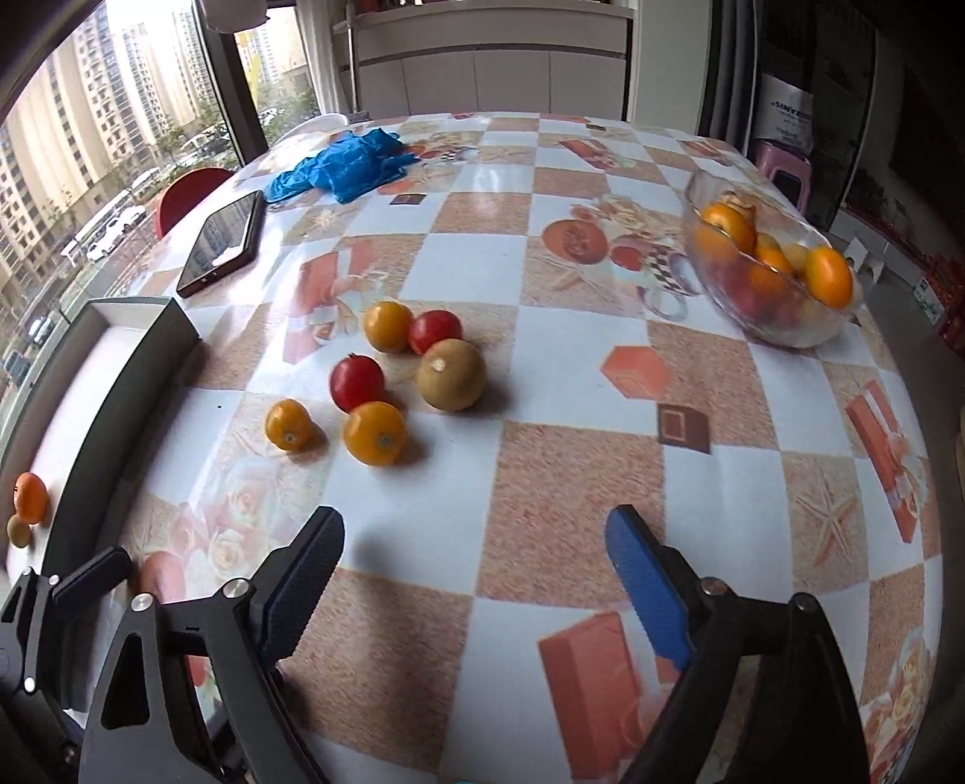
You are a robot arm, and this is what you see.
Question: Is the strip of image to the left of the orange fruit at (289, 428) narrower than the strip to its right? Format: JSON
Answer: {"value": "yes"}

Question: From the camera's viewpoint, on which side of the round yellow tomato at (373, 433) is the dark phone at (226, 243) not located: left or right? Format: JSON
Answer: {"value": "right"}

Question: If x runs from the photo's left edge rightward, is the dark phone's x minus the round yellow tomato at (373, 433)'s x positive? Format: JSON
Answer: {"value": "no"}

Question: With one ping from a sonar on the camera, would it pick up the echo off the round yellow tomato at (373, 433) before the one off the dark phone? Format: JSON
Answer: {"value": "yes"}

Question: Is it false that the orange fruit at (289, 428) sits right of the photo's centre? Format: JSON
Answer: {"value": "yes"}

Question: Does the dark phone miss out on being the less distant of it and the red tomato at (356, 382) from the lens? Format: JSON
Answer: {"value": "yes"}

